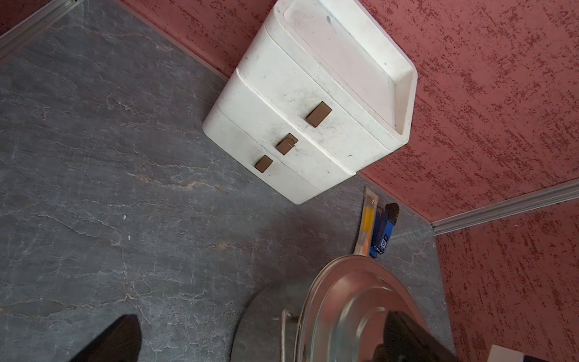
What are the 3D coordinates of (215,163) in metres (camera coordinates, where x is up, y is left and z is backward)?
(0.032, 0.143, -0.479)

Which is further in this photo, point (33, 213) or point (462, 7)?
point (462, 7)

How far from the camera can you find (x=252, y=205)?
496mm

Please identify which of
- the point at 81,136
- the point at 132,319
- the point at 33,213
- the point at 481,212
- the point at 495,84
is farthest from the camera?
the point at 481,212

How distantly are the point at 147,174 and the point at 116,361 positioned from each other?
0.364 m

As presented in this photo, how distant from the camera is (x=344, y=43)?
44.4 centimetres

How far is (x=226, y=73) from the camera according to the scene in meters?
0.610

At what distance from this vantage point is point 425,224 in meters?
0.917

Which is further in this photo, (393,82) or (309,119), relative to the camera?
(393,82)

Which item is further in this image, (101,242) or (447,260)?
(447,260)

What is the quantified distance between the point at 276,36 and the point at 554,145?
72.1 cm

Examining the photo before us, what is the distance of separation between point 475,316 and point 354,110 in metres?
0.760

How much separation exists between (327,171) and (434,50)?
0.306 meters

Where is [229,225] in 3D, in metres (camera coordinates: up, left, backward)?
(-0.074, 0.109, -0.449)

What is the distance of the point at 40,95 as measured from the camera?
1.085 feet

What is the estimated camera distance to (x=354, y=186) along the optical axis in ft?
2.428

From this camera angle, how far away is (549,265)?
0.735 meters

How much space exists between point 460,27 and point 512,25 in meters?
0.077

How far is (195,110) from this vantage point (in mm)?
495

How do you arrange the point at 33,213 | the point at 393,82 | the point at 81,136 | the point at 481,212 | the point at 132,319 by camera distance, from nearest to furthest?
the point at 132,319 < the point at 33,213 < the point at 81,136 < the point at 393,82 < the point at 481,212

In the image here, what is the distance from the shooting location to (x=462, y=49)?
1.701ft

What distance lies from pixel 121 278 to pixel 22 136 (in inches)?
8.68

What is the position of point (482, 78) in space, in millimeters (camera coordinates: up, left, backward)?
(193, -382, -559)
